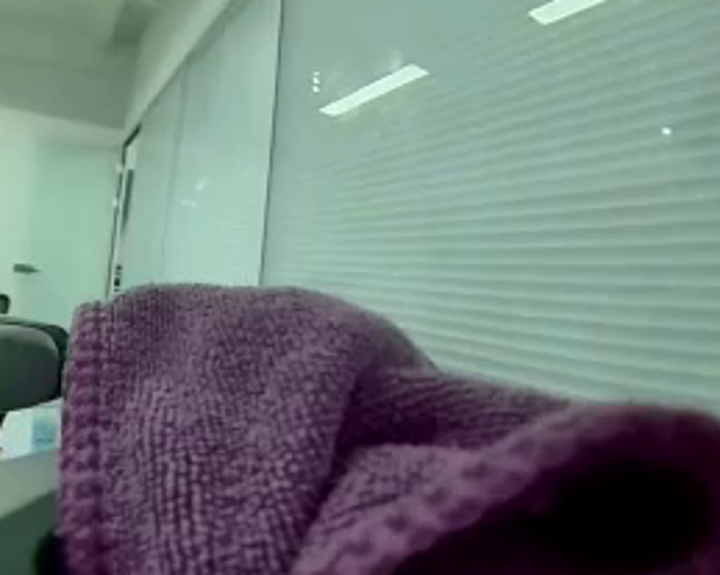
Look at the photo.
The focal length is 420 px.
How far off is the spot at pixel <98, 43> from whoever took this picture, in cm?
317.7 cm

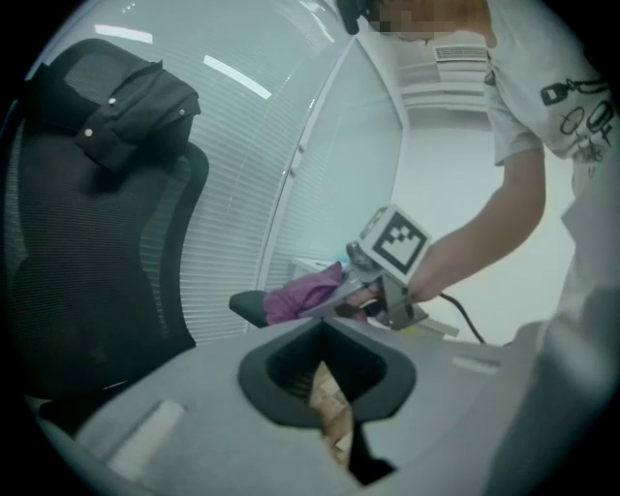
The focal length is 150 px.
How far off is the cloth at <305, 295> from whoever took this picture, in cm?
17.6 cm

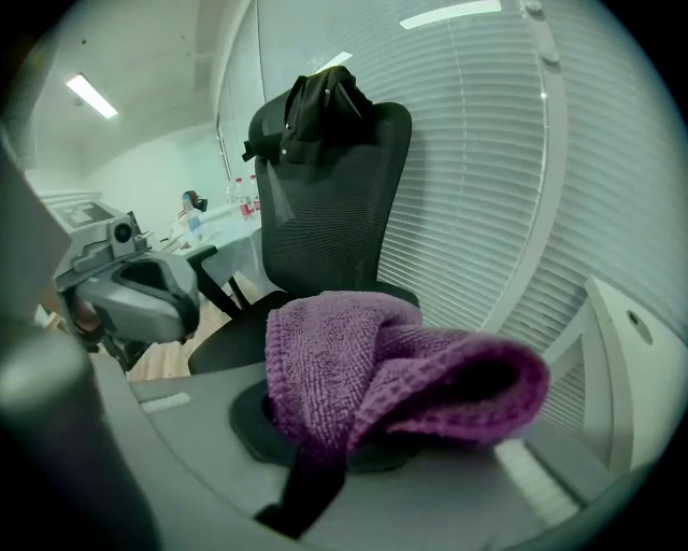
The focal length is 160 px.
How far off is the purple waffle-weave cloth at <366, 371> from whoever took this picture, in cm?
6.7 cm

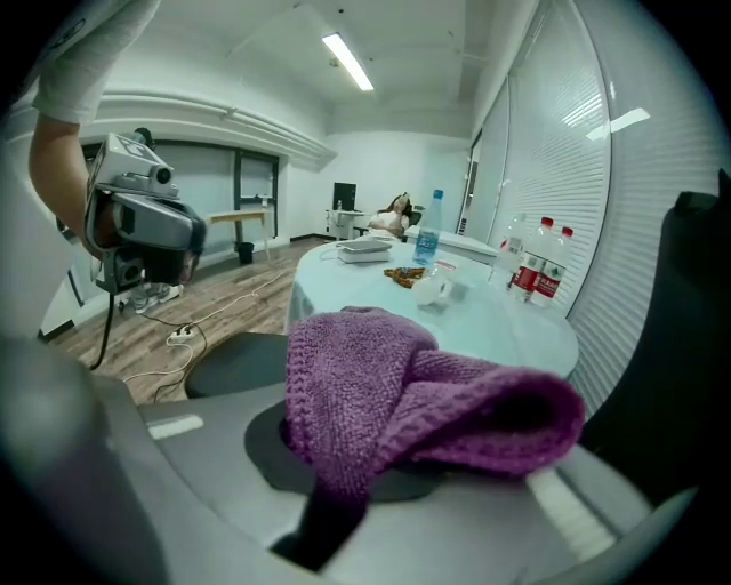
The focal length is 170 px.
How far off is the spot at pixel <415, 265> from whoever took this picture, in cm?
51.4 cm

